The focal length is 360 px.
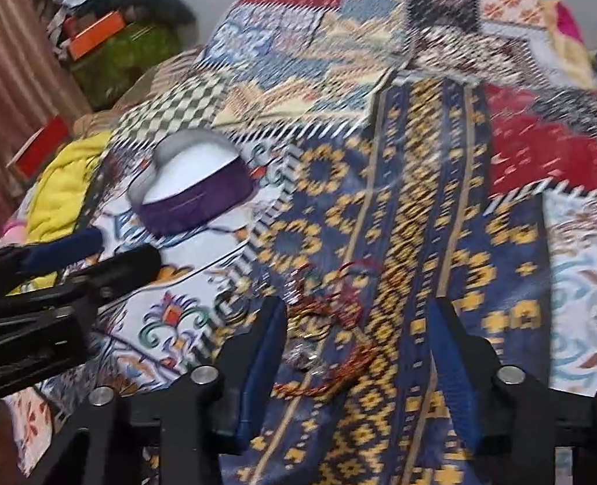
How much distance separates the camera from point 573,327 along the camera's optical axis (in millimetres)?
105

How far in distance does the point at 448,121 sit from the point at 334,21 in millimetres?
497

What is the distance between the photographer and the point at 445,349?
0.298 feet

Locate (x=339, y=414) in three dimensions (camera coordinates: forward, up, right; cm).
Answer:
(15.5, -8.2, 1.7)

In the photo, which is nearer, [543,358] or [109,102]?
[543,358]

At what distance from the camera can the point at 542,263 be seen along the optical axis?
0.404 feet

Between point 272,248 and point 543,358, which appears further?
point 272,248

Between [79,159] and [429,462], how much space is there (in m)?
0.68

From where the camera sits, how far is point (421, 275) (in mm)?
177

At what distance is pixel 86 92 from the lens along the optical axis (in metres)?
1.56

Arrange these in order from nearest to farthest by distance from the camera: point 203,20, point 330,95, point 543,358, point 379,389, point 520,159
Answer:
1. point 543,358
2. point 379,389
3. point 520,159
4. point 330,95
5. point 203,20

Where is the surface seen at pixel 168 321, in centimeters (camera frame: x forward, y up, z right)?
(21.8, -5.1, -8.5)

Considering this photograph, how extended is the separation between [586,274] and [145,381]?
23.0cm

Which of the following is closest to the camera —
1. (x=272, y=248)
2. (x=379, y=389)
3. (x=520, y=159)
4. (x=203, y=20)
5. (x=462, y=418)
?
(x=462, y=418)

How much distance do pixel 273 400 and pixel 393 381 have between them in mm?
60

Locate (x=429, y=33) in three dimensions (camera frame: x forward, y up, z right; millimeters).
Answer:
(515, 363, 218)

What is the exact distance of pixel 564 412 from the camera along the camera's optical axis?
5.7cm

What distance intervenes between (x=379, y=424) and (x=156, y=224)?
0.687 feet

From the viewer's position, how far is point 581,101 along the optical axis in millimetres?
184

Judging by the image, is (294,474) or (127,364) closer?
(294,474)

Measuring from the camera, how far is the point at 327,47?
22.16 inches

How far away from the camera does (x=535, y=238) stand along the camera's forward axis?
0.438 feet

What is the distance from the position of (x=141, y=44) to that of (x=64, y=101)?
54.2 cm
